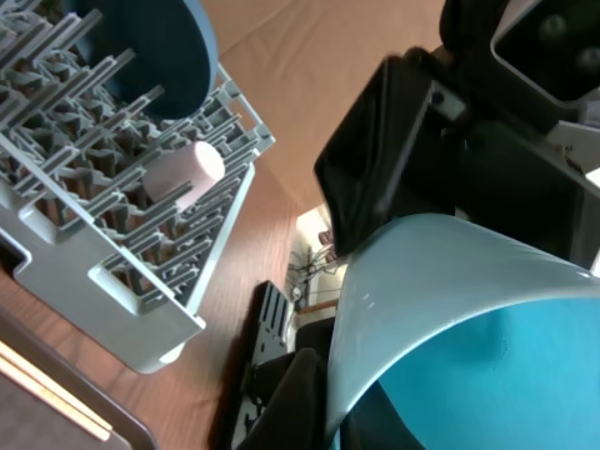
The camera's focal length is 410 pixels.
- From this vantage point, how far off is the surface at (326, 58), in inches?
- Around 33.1 inches
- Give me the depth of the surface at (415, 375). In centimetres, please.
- Around 12.5 centimetres
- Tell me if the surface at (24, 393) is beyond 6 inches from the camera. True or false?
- True
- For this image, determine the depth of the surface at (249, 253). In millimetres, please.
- Around 730 millimetres
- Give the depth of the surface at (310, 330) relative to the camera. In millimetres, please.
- Around 494 millimetres
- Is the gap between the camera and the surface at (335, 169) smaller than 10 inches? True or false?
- True
